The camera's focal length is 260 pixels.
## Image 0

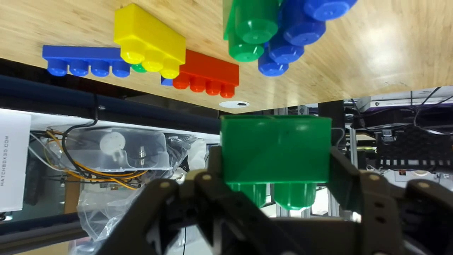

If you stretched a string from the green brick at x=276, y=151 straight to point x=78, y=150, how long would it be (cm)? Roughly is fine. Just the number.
87
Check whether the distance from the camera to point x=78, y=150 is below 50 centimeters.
no
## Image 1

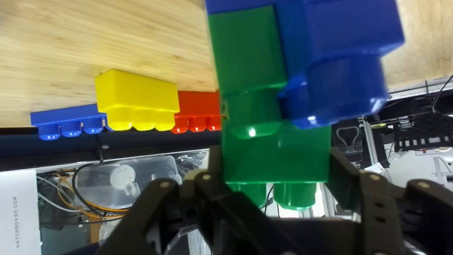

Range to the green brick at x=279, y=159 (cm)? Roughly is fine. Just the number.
15
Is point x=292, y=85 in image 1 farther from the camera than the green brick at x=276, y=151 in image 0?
no
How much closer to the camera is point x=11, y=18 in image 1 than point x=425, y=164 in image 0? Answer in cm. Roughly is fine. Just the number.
125
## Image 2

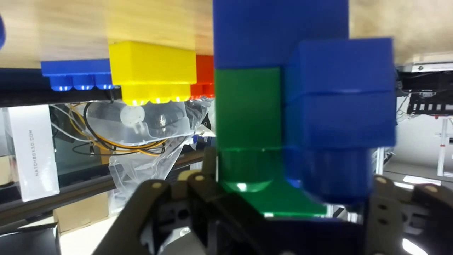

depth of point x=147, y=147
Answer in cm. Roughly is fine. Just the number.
85
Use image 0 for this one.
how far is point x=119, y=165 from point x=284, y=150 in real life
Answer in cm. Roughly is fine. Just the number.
75
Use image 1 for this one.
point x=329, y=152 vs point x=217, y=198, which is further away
point x=329, y=152
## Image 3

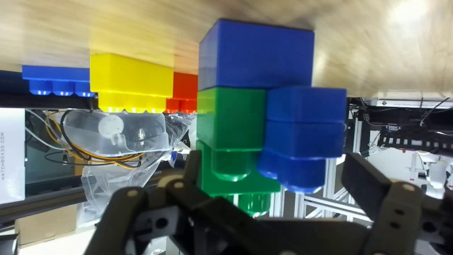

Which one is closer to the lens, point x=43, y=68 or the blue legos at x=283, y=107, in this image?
blue legos at x=283, y=107
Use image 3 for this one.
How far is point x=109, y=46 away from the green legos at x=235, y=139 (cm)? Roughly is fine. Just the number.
16
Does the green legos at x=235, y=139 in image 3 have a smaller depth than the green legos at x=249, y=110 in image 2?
no
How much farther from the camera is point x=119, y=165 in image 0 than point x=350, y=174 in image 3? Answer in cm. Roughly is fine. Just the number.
65
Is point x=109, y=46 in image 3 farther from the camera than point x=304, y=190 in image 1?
yes
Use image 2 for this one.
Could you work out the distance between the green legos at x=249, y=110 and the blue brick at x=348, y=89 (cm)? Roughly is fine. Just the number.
5
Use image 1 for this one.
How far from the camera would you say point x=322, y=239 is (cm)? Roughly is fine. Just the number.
9
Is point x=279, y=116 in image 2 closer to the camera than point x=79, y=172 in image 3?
yes
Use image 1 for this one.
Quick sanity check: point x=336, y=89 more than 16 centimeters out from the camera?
no
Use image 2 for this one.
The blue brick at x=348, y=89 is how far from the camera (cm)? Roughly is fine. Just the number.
9
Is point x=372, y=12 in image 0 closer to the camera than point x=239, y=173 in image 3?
no
